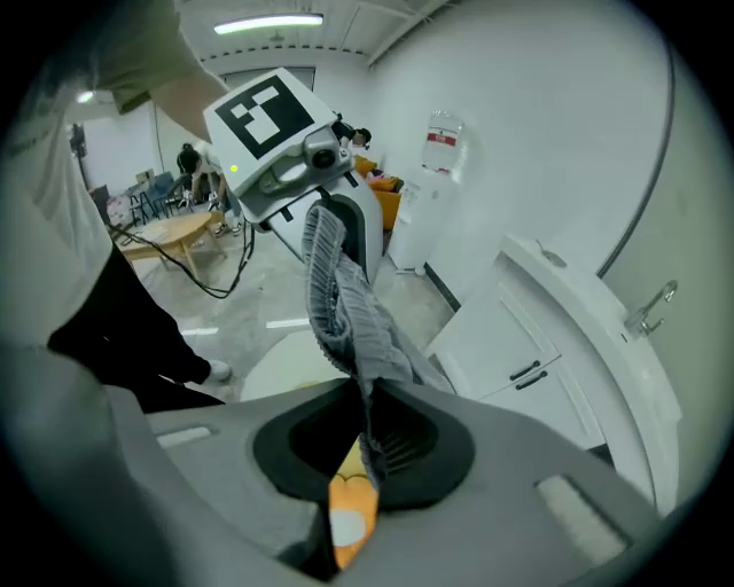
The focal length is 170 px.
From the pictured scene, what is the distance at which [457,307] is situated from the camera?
1.24m

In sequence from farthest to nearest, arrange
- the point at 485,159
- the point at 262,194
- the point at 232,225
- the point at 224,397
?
the point at 232,225 > the point at 485,159 > the point at 224,397 > the point at 262,194

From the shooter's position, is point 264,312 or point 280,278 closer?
point 264,312

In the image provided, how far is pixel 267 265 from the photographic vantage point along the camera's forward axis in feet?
4.38

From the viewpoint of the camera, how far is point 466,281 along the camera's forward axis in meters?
1.13

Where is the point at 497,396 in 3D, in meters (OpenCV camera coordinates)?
(0.462, 0.358, 0.474)

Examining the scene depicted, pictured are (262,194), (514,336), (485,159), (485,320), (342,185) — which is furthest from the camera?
(485,159)

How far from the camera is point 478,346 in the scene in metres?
0.56

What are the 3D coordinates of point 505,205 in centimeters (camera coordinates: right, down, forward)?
(78.2, -50.2, 75.9)

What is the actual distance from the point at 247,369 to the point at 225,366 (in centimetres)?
11.4

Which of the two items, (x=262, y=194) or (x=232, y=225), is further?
(x=232, y=225)

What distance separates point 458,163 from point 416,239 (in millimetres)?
653

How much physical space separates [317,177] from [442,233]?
55.66 inches

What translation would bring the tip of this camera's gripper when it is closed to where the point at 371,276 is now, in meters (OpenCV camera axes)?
(0.011, -0.069, 0.047)

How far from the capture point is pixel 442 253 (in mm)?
1341

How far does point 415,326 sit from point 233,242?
1917mm

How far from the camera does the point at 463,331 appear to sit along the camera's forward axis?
63.3cm

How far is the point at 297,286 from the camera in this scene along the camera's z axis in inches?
48.26

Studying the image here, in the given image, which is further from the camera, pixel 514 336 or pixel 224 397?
pixel 224 397

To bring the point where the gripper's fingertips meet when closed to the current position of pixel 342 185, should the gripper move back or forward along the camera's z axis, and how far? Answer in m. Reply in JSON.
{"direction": "forward", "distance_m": 0.027}

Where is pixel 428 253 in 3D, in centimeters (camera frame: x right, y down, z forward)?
(55.4, -36.4, 147.6)

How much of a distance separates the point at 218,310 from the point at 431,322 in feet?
4.84

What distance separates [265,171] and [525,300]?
0.60 metres

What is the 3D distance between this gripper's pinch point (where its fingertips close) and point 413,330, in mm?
1058

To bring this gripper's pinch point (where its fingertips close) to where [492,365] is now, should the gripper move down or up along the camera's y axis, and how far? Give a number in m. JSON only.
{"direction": "down", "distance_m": 0.193}

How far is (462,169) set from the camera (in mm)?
972

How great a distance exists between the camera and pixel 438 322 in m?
1.18
